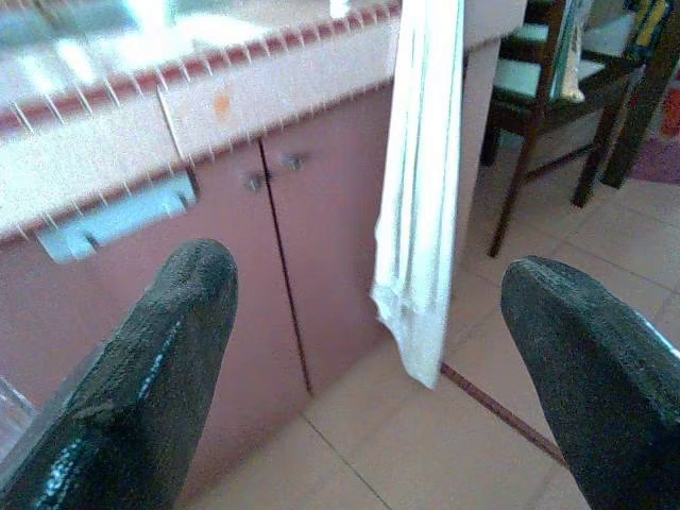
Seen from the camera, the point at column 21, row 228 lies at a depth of 12.6 in.
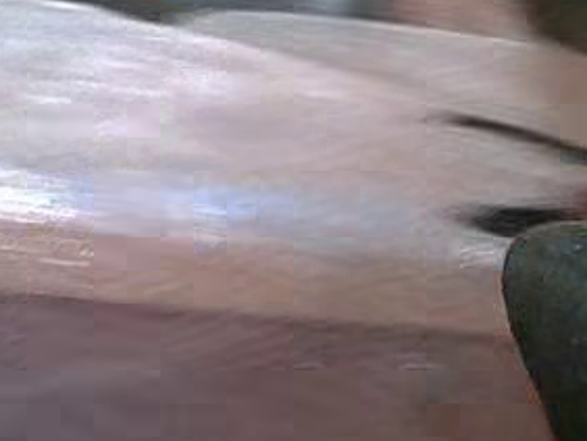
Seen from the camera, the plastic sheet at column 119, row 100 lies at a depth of 14.8 in.
